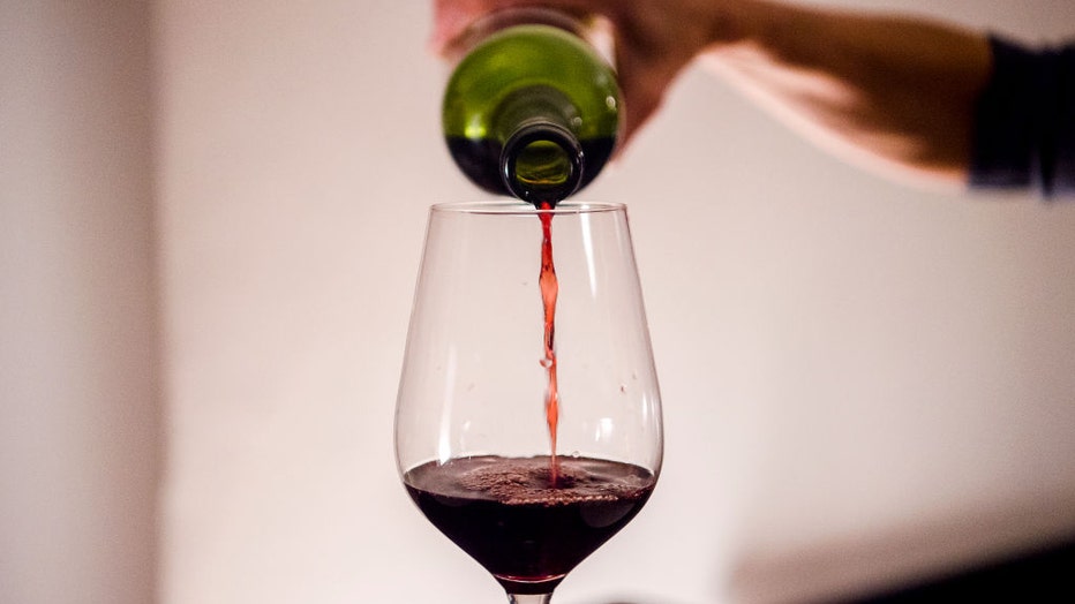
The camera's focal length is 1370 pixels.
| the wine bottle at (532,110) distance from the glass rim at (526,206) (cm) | 4.8 |
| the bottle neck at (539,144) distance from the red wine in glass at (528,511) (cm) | 13.5 |
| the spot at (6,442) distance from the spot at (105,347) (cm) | 5.4 |
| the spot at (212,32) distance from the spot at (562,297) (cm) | 21.8 |
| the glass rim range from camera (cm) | 49.5 |
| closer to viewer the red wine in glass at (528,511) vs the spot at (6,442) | red wine in glass at (528,511) |
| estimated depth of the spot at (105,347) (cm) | 56.7 |
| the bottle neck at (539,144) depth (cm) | 50.2 |
